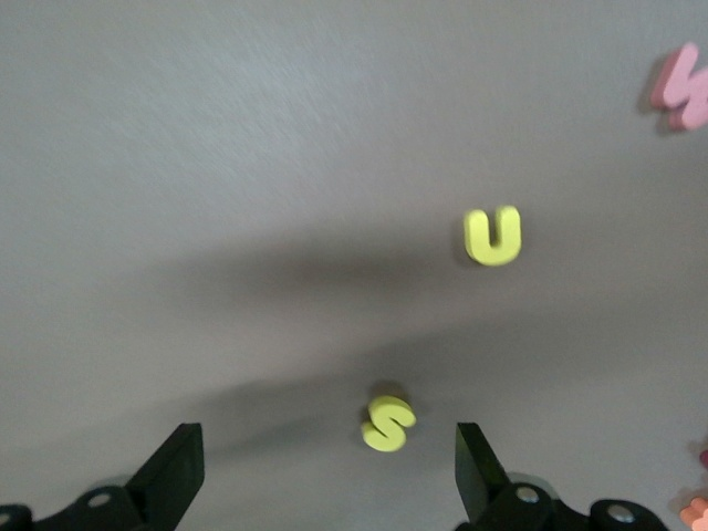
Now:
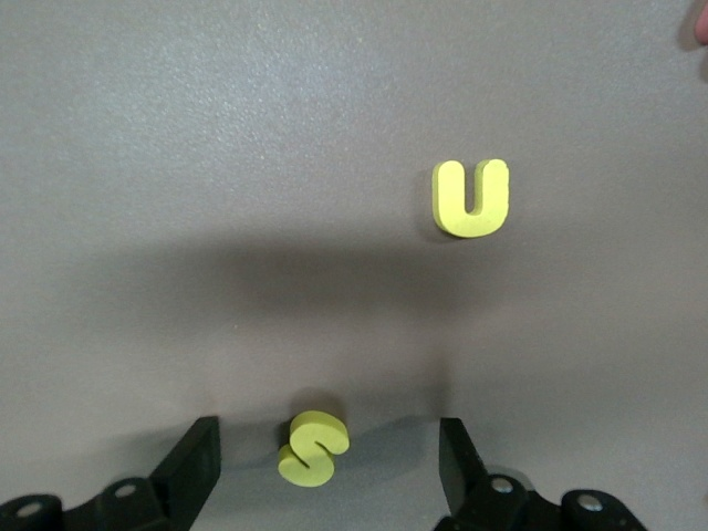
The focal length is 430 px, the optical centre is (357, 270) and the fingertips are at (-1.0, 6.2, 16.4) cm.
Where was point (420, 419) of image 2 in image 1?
[466, 400]
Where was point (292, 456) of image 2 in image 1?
[374, 429]
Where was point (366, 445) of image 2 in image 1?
[427, 419]
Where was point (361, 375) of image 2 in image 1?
[416, 366]
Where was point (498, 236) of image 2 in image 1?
[515, 262]
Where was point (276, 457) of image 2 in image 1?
[360, 429]
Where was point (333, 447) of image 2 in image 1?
[404, 421]
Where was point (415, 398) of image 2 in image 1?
[460, 383]
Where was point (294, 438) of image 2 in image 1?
[374, 416]
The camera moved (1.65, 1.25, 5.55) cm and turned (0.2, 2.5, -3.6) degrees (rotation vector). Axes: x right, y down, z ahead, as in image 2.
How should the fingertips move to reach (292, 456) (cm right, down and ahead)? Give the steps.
In image 1: (374, 429)
Lens distortion: small
With the camera's turn undone = (374, 429) rotated by (-0.2, -2.5, 3.6) degrees = (345, 431)
Parallax in x = 345 - 292 = 53 px
Pixels from centre = 345 - 357 = -12 px
Depth = (focal length * move right - pixels from centre * move ahead) / parallax = (430 * 1.65 - (-12) * 5.55) / 53 = (709.5 - (-66.6)) / 53 = 776.1 / 53 = 14.6 cm
Right of the camera = (x - centre x) * depth / focal length = (292 - 357) * 14.6 / 430 = -2.2 cm
Down from the camera = (y - centre y) * depth / focal length = (456 - 270) * 14.6 / 430 = 6.3 cm
From the fingertips = (right, down, depth) - fingertips = (-2.2, 6.3, 14.6) - (-1.0, 6.2, 16.4) = (-1.2, 0.1, -1.8) cm
Between the fingers? yes
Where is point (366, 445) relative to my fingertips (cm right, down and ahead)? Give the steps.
In image 1: (427, 419)
Lens distortion: small
With the camera's turn undone = (427, 419) rotated by (-0.2, -2.5, 3.6) degrees = (398, 423)
Parallax in x = 398 - 366 = 32 px
Pixels from centre = 398 - 357 = 41 px
Depth = (focal length * move right - pixels from centre * move ahead) / parallax = (430 * 1.65 - 41 * 5.55) / 32 = (709.5 - 227.55) / 32 = 481.95 / 32 = 15.1 cm
Right of the camera = (x - centre x) * depth / focal length = (366 - 357) * 15.1 / 430 = 0.3 cm
Down from the camera = (y - centre y) * depth / focal length = (445 - 270) * 15.1 / 430 = 6.1 cm
From the fingertips = (right, down, depth) - fingertips = (0.3, 6.1, 15.1) - (-1.0, 6.2, 16.4) = (1.3, -0.1, -1.3) cm
Between the fingers? yes
